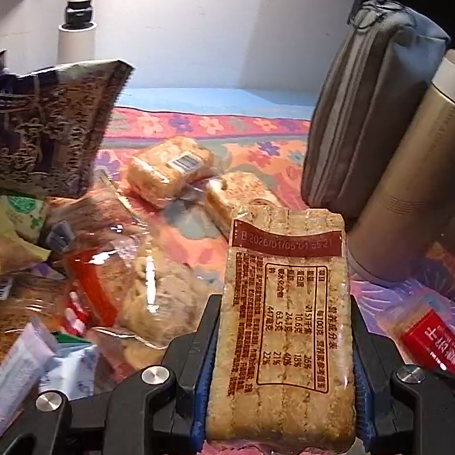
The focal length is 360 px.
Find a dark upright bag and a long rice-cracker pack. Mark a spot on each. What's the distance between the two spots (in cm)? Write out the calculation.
Dark upright bag: at (44, 127), depth ≈ 18.2 cm
Long rice-cracker pack: at (288, 315), depth ≈ 9.3 cm
Gap across the image ≈ 16.3 cm
Depth gap = 18.2 − 9.3 = 8.9 cm
Total distance = √(gap across the image² + depth gap²) = √(16.3² + 8.9²) = 18.6 cm
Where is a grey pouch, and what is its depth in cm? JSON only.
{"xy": [367, 109], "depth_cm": 27.1}
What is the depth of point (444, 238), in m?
0.356
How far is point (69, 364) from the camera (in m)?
0.140
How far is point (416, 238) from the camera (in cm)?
27.7
